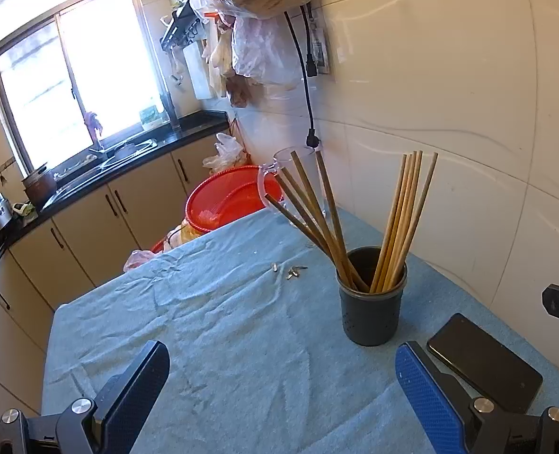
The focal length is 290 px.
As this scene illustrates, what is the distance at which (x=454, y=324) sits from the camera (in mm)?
315

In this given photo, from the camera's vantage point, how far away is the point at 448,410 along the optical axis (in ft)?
0.194

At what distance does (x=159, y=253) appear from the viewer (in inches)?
38.02

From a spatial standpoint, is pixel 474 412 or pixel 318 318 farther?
pixel 318 318

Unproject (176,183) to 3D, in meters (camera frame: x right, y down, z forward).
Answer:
(-0.549, -0.239, 1.480)

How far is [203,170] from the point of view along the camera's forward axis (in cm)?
152.0

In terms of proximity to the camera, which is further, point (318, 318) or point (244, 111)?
point (244, 111)

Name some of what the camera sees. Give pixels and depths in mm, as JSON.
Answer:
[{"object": "black phone", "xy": [483, 362], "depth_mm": 257}, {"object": "blue cloth", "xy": [238, 372], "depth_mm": 338}, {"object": "red basin", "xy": [228, 201], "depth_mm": 1078}, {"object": "dark grey holder", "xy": [373, 307], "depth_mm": 292}]

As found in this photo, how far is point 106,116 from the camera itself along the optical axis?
1.654 metres

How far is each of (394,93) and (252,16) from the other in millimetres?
375

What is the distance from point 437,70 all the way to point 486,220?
266mm

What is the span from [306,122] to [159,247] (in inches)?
26.27

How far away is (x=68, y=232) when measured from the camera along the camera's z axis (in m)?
1.266

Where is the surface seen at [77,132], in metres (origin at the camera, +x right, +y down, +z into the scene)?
(-1.401, -0.707, 1.607)

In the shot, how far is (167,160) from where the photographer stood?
1412 millimetres

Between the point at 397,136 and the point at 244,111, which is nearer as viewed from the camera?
the point at 397,136

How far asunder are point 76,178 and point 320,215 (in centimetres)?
186.9

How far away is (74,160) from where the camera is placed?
1644 millimetres
